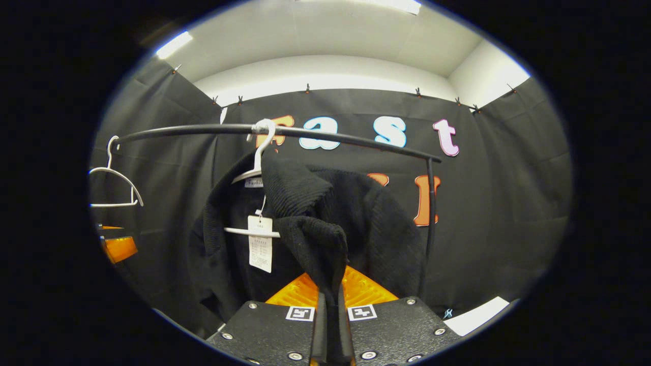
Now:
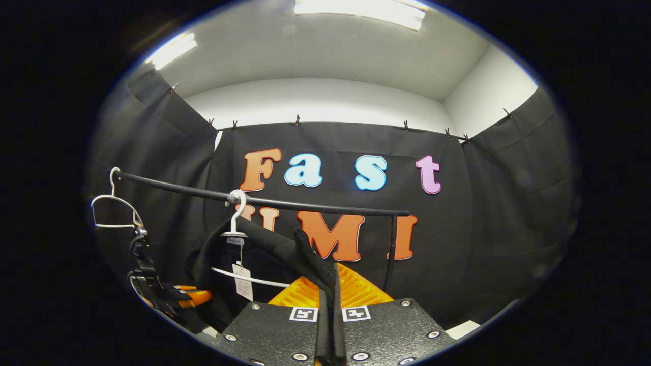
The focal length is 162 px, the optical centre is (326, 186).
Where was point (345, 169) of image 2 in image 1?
[363, 129]
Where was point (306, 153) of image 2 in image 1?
[321, 116]
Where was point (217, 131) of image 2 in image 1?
[222, 108]
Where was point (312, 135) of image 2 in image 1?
[325, 101]
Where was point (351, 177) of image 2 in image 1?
[370, 138]
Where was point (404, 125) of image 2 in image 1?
[416, 92]
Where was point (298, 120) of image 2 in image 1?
[308, 88]
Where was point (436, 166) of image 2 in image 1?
[452, 130]
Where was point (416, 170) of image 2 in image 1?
[434, 132]
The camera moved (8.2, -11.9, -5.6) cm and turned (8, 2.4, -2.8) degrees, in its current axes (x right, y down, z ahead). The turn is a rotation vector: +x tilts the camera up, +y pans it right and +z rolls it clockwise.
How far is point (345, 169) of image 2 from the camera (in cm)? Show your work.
Same point in image 1: (363, 129)
Lens distortion: too large to triangulate
Depth by eye ~ 102.7 cm
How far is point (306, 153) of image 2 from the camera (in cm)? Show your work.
Same point in image 1: (321, 116)
Lens distortion: too large to triangulate
Depth by eye ~ 110.7 cm
